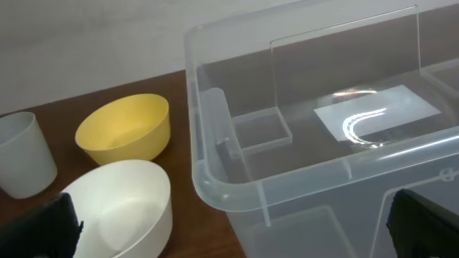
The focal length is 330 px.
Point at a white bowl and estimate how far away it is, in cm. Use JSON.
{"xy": [120, 194], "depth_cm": 33.9}
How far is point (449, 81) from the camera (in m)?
0.416
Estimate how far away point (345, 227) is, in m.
0.193
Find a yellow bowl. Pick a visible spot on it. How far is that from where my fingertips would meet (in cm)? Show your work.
Where the fingertips would meet: pixel (234, 209), depth ≈ 9.5 cm
Yellow bowl: pixel (125, 131), depth ≈ 44.6 cm
Forward = object depth - fingertip depth = 44.6 - 9.5 = 35.1 cm
Right of the fingertips ≈ -15.2 cm
Down from the fingertips ≈ 1.8 cm
Straight-line distance = sqrt(forward^2 + right^2 + down^2) = sqrt(35.1^2 + (-15.2)^2 + 1.8^2) = 38.3 cm
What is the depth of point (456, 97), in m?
0.385
